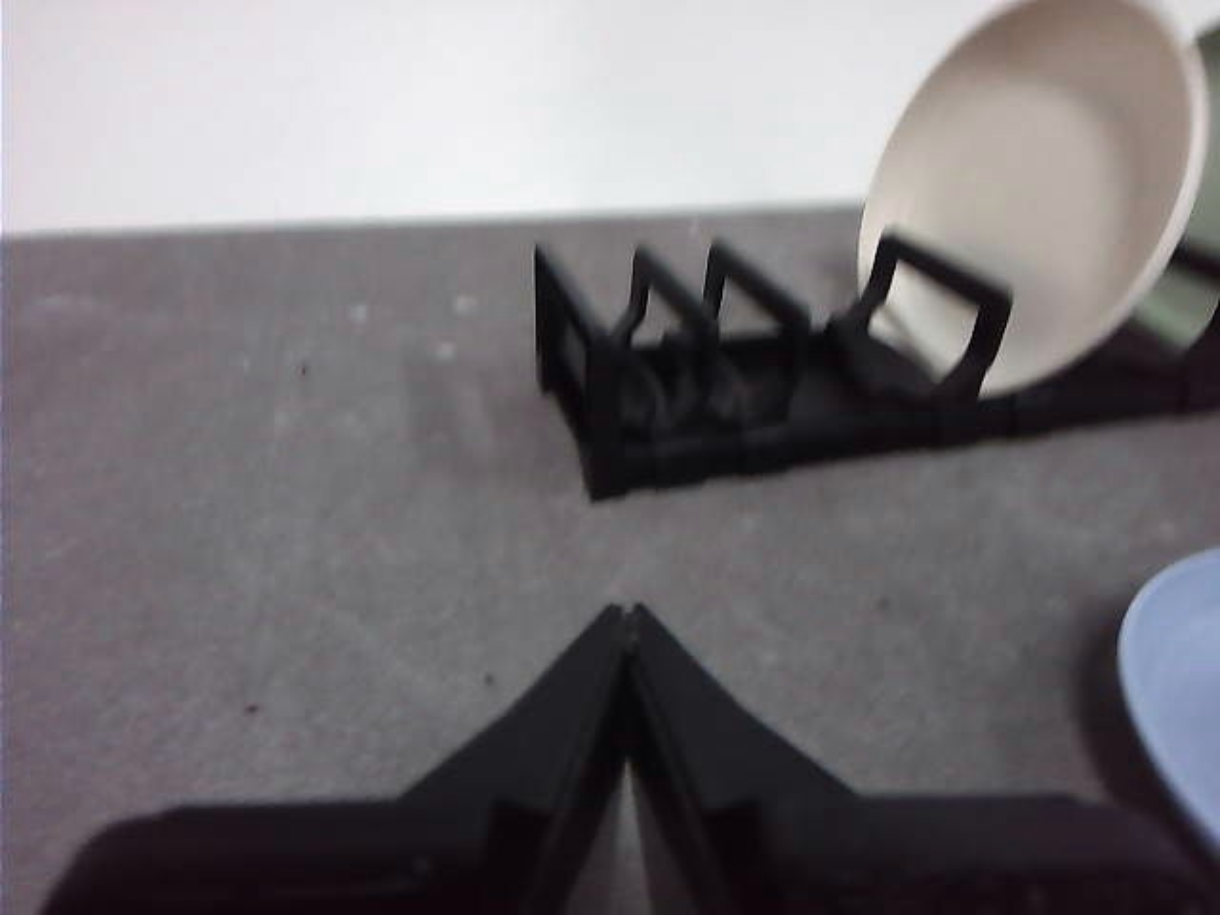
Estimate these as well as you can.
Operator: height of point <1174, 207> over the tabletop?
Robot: Its height is 121 mm.
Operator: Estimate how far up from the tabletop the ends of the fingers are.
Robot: The tips are 122 mm up.
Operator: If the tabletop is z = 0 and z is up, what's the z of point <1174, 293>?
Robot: It's 47 mm up.
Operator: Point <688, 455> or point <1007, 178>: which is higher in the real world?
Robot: It's point <1007, 178>.
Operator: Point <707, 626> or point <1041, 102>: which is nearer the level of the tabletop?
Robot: It's point <707, 626>.
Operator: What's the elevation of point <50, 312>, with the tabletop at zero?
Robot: It's 0 mm up.
